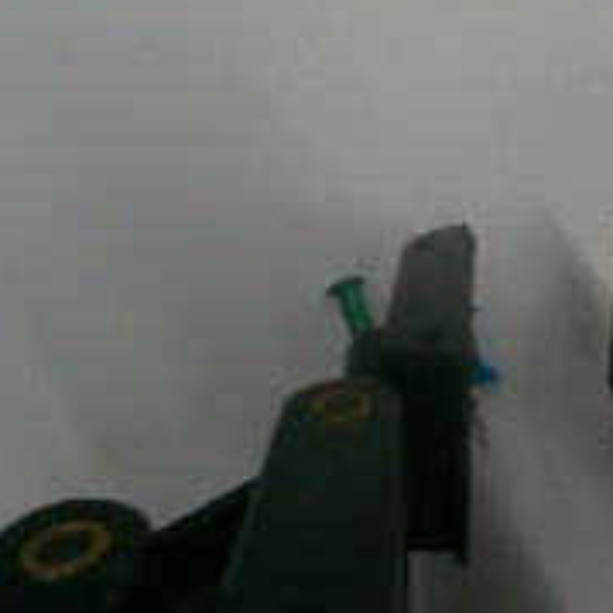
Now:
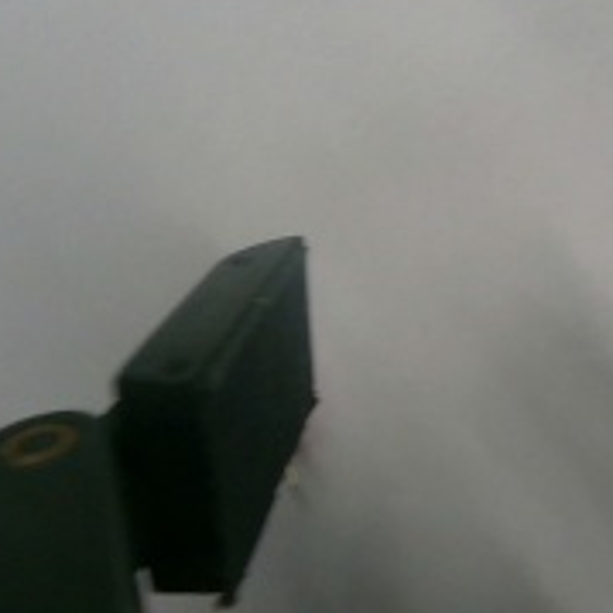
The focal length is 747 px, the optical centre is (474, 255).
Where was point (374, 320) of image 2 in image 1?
[535, 287]
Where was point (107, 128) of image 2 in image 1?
[247, 41]
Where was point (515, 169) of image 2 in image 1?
out of view
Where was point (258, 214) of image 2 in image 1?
[410, 153]
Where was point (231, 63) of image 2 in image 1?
out of view
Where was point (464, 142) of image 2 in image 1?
out of view
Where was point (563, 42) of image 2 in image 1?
out of view
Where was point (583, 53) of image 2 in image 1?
out of view
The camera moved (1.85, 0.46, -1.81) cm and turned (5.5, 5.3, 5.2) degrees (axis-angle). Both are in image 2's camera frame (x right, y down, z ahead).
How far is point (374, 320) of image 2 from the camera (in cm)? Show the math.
In image 1: (535, 287)
Lens distortion: small
Without the rotation = (535, 287) rotated by (-5.5, -5.3, -5.2) degrees = (472, 357)
Disparity in x = 472 − 374 = 98 px
Pixels from centre = 472 − 474 = -2 px
Depth = (focal length × move right − pixels from centre × move ahead) ÷ disparity = (747 × 1.85 − (-2) × (-1.81)) ÷ 98 = (1381.95 − 3.62) ÷ 98 = 1378.33 ÷ 98 = 14.1 cm
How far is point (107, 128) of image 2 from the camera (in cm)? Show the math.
In image 1: (247, 41)
Lens distortion: small
Without the rotation = (247, 41) rotated by (-5.5, -5.3, -5.2) degrees = (159, 135)
Disparity in x = 159 − 107 = 52 px
Pixels from centre = 159 − 474 = -315 px
Depth = (focal length × move right − pixels from centre × move ahead) ÷ disparity = (747 × 1.85 − (-315) × (-1.81)) ÷ 52 = (1381.95 − 570.15) ÷ 52 = 811.8 ÷ 52 = 15.6 cm
